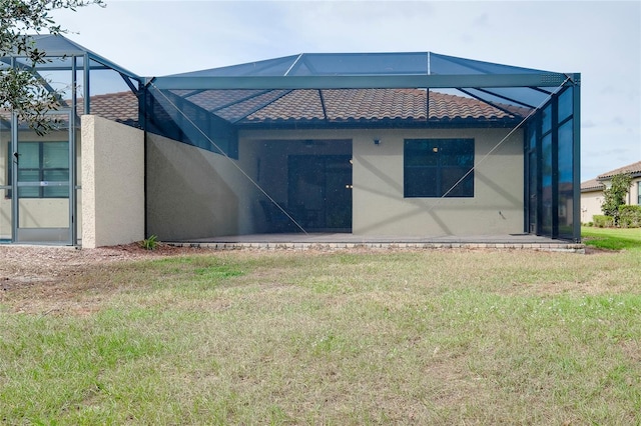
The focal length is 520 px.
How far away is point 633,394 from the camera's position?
2.44 metres

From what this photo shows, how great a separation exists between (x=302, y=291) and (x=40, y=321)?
221 centimetres

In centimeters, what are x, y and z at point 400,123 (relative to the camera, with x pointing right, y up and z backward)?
(195, 219, -1277)

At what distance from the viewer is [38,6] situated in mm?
5266

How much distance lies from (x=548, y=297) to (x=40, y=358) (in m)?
4.02

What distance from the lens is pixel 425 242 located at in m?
9.94

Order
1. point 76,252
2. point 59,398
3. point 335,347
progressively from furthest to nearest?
point 76,252
point 335,347
point 59,398

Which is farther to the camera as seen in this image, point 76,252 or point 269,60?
point 269,60

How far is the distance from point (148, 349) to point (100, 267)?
4309 millimetres

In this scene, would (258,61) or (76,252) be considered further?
(258,61)

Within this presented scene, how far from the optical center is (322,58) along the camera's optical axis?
10.5m

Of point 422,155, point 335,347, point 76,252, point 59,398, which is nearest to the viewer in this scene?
point 59,398

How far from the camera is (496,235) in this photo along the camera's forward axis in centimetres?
1241

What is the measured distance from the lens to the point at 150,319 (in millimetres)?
3867

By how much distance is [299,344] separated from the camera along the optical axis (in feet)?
10.5

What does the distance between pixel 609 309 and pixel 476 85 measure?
597 cm

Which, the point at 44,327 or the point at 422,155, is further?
the point at 422,155

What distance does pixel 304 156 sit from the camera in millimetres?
15219

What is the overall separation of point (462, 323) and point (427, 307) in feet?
1.72

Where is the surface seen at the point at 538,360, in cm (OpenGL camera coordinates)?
(120, -82, -288)

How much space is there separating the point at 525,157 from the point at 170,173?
26.8 ft

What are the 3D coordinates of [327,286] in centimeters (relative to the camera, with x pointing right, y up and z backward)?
(7, -74, -525)

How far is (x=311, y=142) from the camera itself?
14375mm
